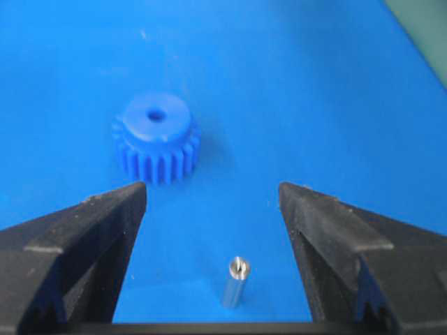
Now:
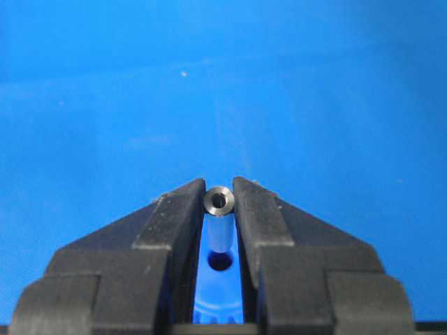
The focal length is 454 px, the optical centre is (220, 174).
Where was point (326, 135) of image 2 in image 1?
[245, 76]
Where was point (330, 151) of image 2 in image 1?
[247, 86]
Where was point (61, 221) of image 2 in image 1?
[47, 111]
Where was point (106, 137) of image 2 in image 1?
[87, 65]
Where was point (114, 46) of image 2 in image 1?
[99, 13]
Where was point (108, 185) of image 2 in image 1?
[85, 93]
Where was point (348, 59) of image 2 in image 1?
[266, 35]
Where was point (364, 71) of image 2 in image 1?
[276, 43]
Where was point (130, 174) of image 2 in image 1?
[102, 87]
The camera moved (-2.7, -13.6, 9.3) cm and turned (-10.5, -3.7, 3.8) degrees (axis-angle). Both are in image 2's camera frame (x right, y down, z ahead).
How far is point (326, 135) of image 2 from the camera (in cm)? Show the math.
Same point in image 1: (245, 76)
Lens distortion: small
With the camera's turn undone = (245, 76) rotated by (10.5, 3.7, -3.8) degrees = (267, -19)
Shift in y = -19 - 135 = -154 px
Pixels from centre = -19 - 174 = -193 px
Depth = (focal length * move down - pixels from centre * move ahead) / shift = (454 * (-13.6) - (-193) * 9.3) / (-154) = (-6174.4 - (-1794.9)) / (-154) = -4379.5 / (-154) = 28.4 cm
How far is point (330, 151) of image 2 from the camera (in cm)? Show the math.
Same point in image 1: (247, 86)
Lens distortion: small
With the camera's turn undone = (247, 86) rotated by (10.5, 3.7, -3.8) degrees = (270, -8)
Shift in y = -8 - 151 = -159 px
Pixels from centre = -8 - 174 = -182 px
Depth = (focal length * move down - pixels from centre * move ahead) / shift = (454 * (-13.6) - (-182) * 9.3) / (-159) = (-6174.4 - (-1692.6)) / (-159) = -4481.8 / (-159) = 28.2 cm
